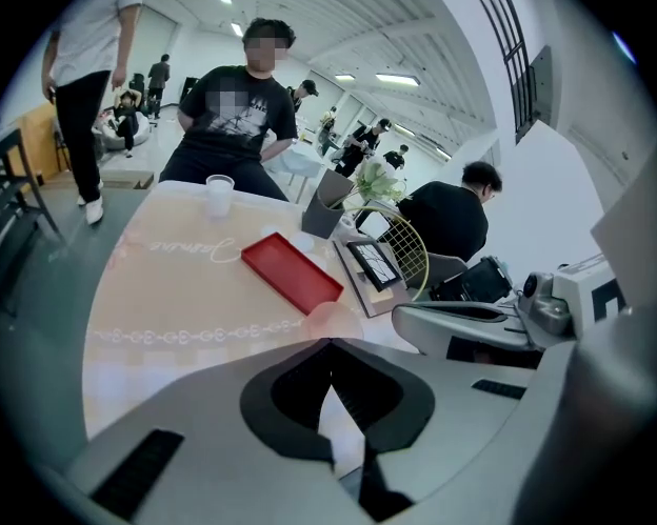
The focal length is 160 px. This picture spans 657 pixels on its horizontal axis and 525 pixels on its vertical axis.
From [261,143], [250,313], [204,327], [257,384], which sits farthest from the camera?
[261,143]

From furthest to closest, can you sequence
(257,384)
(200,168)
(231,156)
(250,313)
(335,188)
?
(231,156)
(200,168)
(335,188)
(250,313)
(257,384)

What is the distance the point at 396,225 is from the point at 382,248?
18.8 centimetres

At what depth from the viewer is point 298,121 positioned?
3349 millimetres

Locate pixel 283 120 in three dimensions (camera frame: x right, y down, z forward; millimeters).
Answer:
(-237, -752, 654)

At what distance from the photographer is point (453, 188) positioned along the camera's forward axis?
0.688 metres

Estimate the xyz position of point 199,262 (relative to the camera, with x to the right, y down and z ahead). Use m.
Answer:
(-0.215, 0.000, 0.222)

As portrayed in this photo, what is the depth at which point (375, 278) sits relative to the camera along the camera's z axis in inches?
14.43

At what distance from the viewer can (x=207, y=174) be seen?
19.52 inches

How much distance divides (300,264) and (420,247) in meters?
0.664

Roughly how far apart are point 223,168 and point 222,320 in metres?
0.654

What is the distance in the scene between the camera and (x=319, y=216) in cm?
39.2

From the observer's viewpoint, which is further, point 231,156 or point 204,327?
point 231,156

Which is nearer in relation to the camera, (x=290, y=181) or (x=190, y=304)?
(x=190, y=304)

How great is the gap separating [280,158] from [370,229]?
4.659 feet

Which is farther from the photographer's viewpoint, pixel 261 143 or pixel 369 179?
pixel 261 143

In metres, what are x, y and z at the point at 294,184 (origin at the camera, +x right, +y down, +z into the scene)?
(-0.572, -1.304, 2.462)

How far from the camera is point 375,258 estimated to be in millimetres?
427

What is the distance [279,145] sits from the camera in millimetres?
789

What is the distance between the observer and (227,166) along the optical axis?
1.796ft

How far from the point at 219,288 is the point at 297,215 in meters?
0.298

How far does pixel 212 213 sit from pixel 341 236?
0.321m

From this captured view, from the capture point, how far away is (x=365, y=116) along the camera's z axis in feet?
14.845
